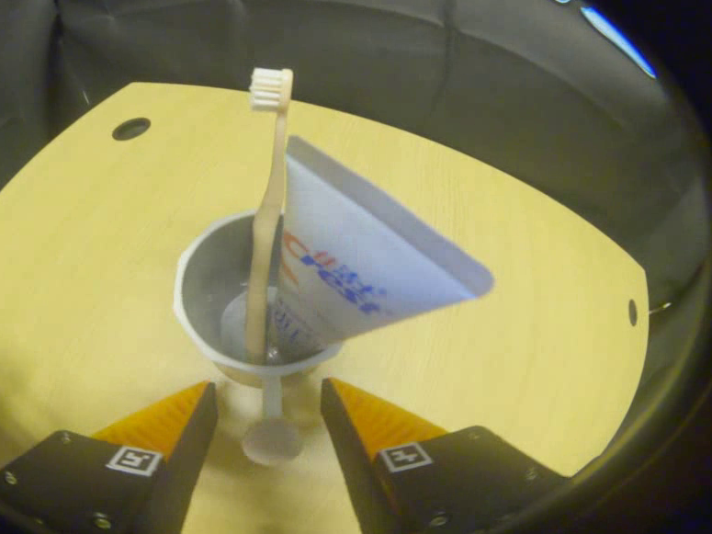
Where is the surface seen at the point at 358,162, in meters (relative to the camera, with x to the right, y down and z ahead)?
(0.009, -0.146, 0.348)

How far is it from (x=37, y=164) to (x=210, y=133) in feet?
0.974

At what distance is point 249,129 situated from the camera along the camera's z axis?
0.333 m

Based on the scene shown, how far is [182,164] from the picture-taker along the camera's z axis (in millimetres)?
279

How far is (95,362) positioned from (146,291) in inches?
3.56

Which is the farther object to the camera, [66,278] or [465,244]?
[465,244]

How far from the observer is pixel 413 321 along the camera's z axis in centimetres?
26.8

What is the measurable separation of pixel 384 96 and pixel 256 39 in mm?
227

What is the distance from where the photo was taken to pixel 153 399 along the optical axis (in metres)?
0.171

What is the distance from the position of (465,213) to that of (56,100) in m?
0.804

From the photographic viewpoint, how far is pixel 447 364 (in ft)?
0.843

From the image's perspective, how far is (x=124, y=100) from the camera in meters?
0.316

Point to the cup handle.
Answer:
(270, 436)

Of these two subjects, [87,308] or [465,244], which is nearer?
[87,308]

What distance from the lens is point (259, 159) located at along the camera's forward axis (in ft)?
1.017

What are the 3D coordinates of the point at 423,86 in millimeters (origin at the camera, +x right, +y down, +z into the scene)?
(121, -285, 348)

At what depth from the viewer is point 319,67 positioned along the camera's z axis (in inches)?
13.82
